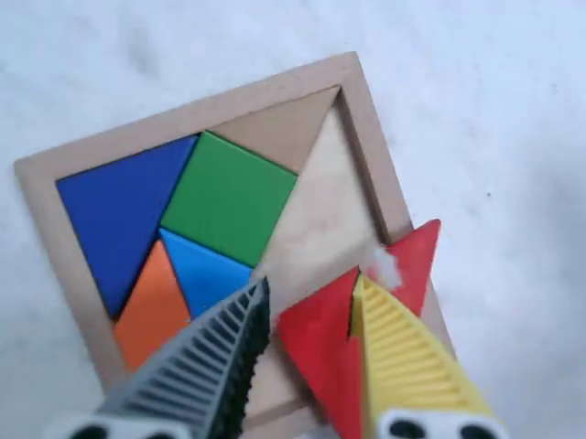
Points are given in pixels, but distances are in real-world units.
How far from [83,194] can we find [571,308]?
19.4 centimetres

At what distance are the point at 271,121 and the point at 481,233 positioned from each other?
0.094 m

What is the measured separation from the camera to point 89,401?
0.146m

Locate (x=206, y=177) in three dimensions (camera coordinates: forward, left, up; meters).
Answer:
(0.146, 0.030, 0.015)

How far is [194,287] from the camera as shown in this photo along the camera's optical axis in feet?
0.479

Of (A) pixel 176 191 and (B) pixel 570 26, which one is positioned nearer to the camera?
(A) pixel 176 191

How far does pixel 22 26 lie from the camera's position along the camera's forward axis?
5.52 inches

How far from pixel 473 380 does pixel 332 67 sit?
13.4cm

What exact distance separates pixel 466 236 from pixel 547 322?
1.97 inches

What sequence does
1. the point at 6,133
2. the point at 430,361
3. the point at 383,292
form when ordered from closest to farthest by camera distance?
the point at 430,361 → the point at 383,292 → the point at 6,133

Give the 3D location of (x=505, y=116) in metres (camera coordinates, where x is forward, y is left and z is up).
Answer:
(0.166, -0.085, 0.042)

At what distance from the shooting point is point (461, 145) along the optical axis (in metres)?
0.164

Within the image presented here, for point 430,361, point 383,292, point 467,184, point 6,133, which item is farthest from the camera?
point 467,184

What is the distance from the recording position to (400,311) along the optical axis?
0.111 metres

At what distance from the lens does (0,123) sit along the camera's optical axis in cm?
14.0

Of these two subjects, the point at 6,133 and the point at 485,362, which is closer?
the point at 6,133

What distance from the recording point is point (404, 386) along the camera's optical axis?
87mm

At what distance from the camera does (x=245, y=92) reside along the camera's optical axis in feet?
0.492

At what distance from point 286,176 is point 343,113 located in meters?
0.033

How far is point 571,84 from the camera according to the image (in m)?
0.169

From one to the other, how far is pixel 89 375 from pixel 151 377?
0.077 m

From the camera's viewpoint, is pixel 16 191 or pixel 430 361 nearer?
pixel 430 361

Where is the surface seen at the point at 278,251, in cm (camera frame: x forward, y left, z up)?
(15.4, 0.5, -1.2)
